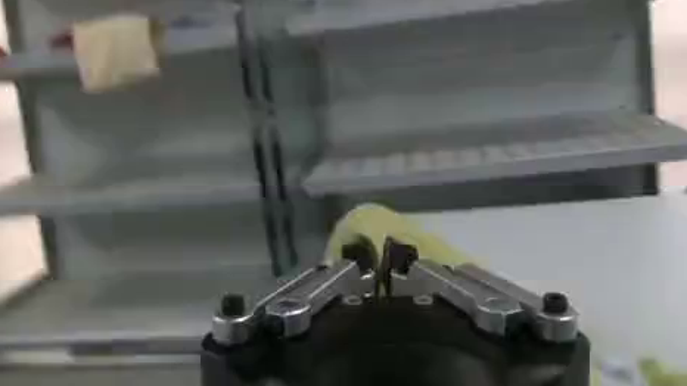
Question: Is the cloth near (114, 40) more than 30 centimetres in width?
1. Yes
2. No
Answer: 2

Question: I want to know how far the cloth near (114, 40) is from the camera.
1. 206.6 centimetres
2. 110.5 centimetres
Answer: 2

